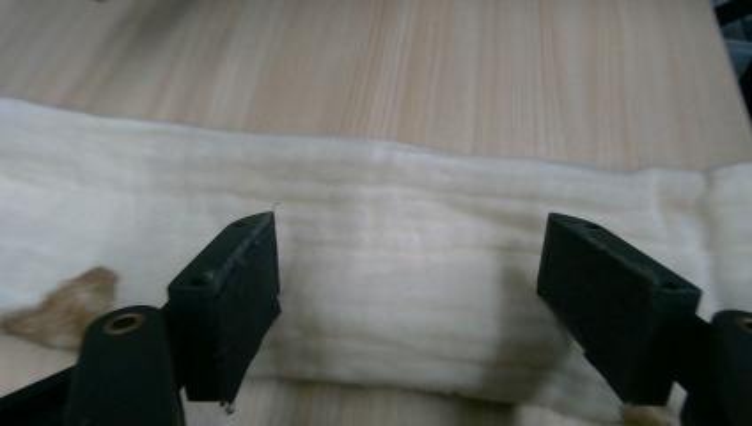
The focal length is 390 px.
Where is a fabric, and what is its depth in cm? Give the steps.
Position in the image: (410, 224)
Opposite edges: (360, 381), (381, 142)
Apparent size = √((381 - 360)² + (381 - 142)²) = 240 px
True size ≈ 7.9 cm
Distance from the camera = focal length · true size / apparent size = 390 · 7.9 / 240 = 12.8 cm
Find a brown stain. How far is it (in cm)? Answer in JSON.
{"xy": [50, 323], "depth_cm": 9.3}
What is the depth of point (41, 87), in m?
0.149
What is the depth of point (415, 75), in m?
0.154
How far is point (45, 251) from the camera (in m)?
0.120
